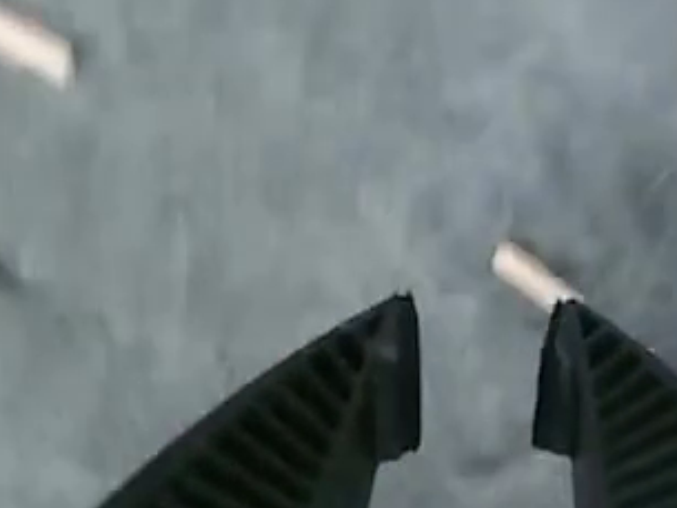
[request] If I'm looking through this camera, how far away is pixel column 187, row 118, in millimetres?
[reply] Maybe 216 mm.
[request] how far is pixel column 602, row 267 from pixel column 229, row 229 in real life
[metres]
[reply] Around 0.085 m.
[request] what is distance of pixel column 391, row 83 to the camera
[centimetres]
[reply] The depth is 21.9 cm.
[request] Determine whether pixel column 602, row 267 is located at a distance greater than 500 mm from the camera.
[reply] No.
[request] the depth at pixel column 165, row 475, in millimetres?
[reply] Roughly 99 mm.
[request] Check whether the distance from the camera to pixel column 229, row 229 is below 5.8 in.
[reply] No.
